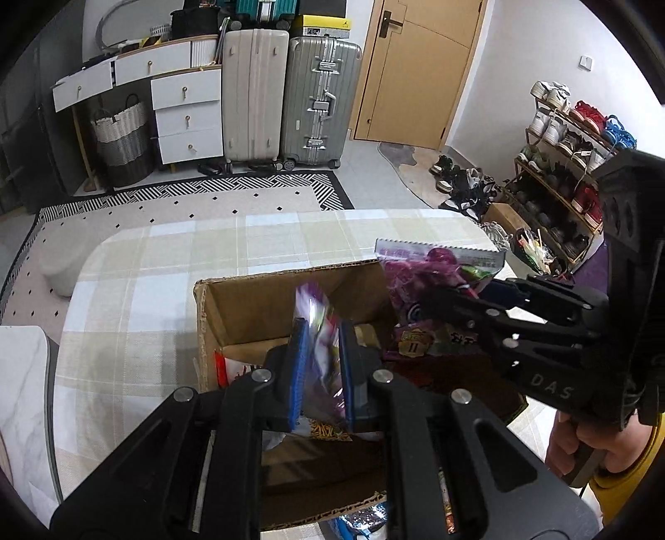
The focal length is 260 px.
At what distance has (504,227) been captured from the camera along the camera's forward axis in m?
1.098

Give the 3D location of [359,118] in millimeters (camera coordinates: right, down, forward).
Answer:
(260, -1074, 1696)

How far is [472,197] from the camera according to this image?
1.341 metres

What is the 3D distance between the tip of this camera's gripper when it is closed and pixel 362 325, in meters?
0.120

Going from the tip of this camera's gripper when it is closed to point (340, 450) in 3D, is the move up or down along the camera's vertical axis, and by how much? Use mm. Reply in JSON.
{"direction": "down", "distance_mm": 118}

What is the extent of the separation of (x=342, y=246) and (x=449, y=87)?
220.5 cm

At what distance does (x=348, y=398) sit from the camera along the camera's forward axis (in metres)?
0.072

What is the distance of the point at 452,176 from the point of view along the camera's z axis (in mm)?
1505

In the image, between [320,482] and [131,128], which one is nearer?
[320,482]

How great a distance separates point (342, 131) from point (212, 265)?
1.172 metres

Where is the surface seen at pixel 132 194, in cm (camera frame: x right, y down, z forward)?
(-98.6, -34.6, 101.1)

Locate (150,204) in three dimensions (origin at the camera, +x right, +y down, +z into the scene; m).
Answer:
(-0.807, -0.262, 0.969)

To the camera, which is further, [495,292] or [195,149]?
[195,149]

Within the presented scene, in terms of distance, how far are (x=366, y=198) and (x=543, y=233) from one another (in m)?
1.054

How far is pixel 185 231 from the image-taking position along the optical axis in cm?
29.5

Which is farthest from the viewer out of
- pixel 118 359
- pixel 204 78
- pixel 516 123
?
pixel 516 123

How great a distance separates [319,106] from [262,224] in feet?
3.312

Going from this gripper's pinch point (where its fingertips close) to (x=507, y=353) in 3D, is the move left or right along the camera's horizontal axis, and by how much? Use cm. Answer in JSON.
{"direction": "right", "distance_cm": 8.2}

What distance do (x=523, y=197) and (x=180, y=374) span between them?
5.786 feet

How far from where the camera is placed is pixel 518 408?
0.114m

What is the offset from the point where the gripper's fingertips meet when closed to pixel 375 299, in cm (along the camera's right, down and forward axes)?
(4.6, -0.1, 9.5)

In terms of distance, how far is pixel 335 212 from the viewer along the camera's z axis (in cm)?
36.4

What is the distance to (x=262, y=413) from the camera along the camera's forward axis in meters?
0.063

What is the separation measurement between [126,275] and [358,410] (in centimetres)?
29.8

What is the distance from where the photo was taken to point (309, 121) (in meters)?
1.113

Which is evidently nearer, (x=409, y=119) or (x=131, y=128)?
(x=131, y=128)

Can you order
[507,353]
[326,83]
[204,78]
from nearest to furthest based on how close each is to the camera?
[507,353]
[204,78]
[326,83]
